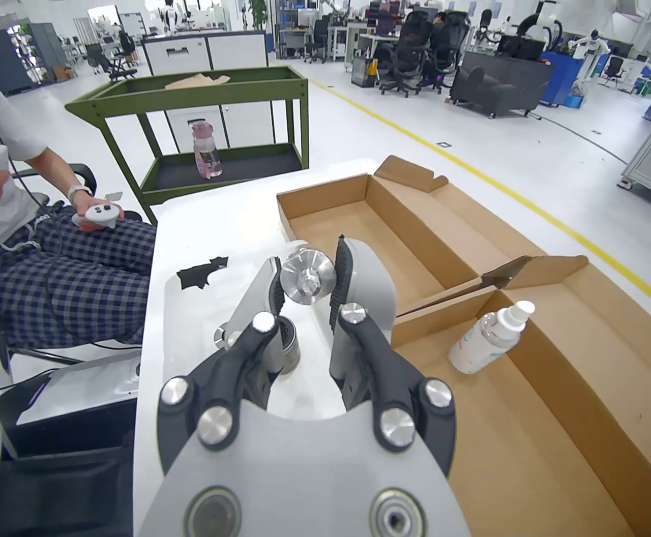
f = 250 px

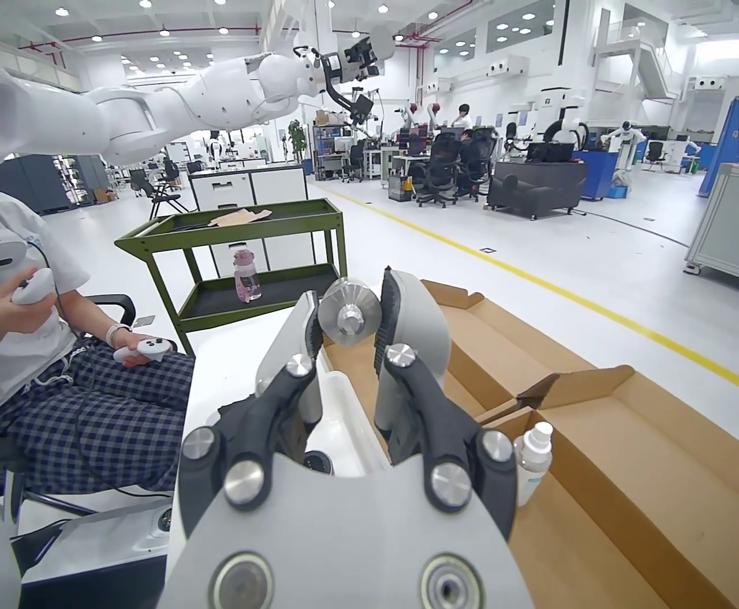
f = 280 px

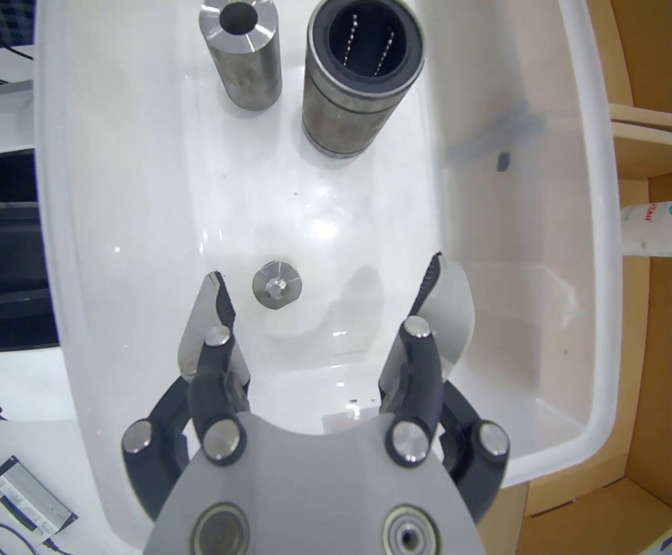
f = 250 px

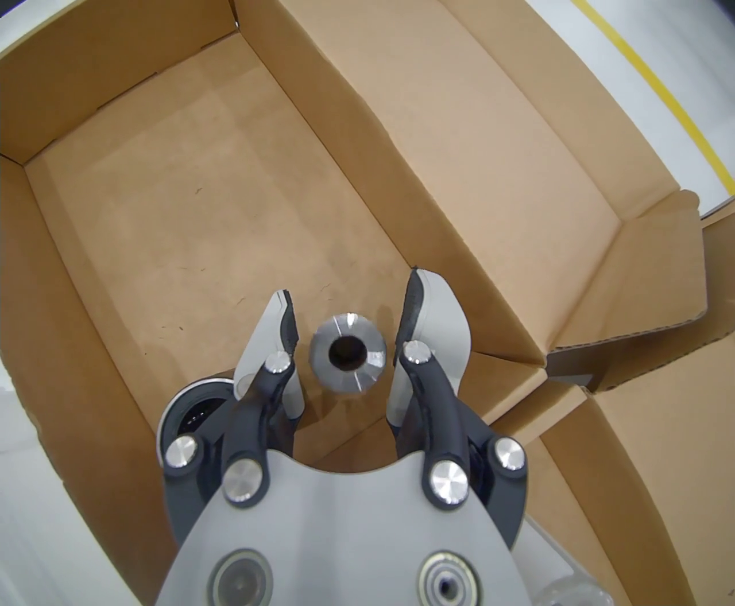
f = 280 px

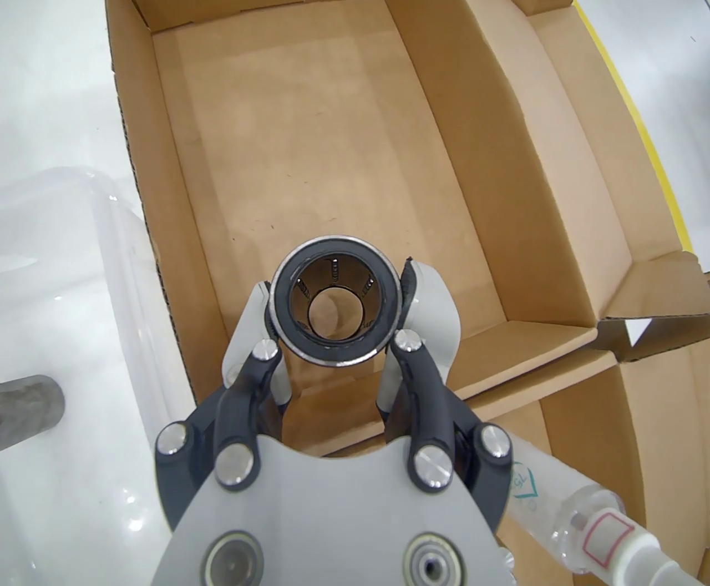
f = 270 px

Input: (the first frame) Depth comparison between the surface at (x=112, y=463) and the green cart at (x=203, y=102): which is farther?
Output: The green cart at (x=203, y=102)
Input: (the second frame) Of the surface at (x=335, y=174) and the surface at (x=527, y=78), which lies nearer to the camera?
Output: The surface at (x=527, y=78)
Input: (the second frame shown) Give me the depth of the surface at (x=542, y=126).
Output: 3.206 m
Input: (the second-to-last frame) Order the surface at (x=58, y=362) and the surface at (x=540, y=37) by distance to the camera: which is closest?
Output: The surface at (x=58, y=362)
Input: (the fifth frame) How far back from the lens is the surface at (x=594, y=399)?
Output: 0.158 m
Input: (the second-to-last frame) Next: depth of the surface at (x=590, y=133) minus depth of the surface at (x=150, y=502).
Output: 0.087 m
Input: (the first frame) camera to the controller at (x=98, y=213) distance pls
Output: 0.536 m
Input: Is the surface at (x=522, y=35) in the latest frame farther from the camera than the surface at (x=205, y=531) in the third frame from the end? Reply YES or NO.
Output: YES
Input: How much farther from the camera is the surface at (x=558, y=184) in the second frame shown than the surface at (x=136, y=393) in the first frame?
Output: 2.669 m
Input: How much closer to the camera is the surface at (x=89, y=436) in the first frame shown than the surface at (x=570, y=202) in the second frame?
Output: 2.848 m
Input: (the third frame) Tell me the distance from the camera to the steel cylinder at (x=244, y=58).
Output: 0.115 m
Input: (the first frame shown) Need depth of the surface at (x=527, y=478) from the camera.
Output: 0.226 m
